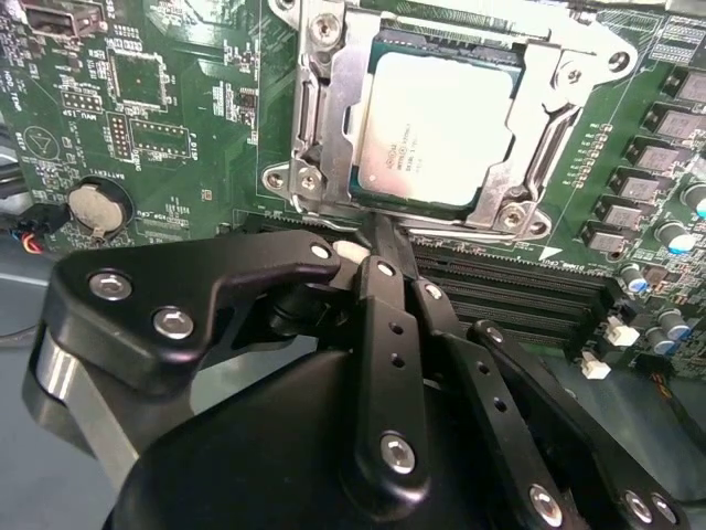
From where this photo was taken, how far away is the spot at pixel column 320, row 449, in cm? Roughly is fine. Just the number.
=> 7
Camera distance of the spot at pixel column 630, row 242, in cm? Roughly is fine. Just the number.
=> 16
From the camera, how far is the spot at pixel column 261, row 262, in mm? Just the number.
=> 95
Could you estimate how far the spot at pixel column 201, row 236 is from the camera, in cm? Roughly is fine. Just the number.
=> 17
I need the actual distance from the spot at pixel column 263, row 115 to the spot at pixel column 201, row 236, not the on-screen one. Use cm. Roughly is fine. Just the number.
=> 6
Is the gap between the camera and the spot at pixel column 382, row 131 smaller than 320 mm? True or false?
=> true
